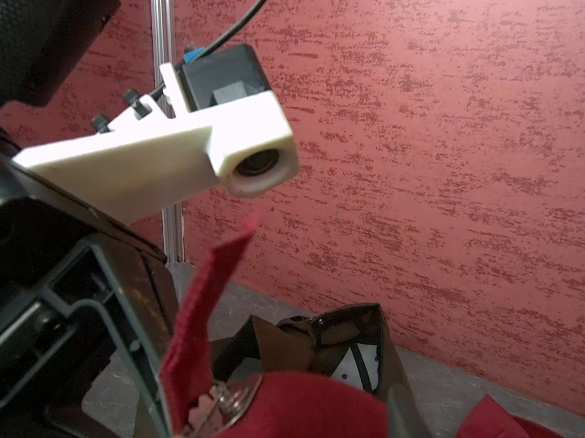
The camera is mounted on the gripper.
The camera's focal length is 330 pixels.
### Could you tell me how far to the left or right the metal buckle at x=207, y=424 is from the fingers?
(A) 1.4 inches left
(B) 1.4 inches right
A

